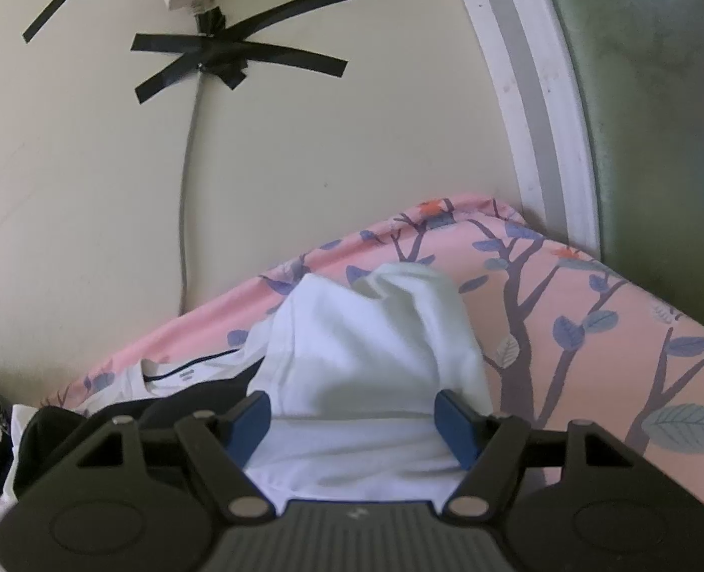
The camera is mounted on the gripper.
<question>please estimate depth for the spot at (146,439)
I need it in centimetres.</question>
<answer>approx. 7.5 centimetres</answer>
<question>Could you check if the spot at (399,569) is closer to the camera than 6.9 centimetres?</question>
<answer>yes</answer>
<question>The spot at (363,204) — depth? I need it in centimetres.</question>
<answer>approx. 37.4 centimetres</answer>
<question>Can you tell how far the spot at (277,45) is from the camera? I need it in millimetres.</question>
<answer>approx. 297 millimetres</answer>
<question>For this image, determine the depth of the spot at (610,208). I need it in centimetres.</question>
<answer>approx. 25.3 centimetres</answer>
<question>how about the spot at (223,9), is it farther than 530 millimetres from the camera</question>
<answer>no</answer>
